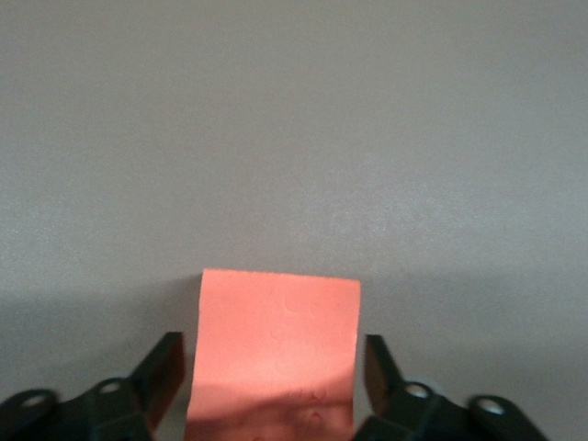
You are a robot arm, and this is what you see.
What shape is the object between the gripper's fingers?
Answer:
Roughly rectangular
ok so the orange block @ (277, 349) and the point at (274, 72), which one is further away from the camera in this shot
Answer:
Farther: the point at (274, 72)
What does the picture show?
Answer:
A bright orange-pink rectangular object sits between two black gripper fingers on a plain grey surface.
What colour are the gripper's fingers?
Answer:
Black
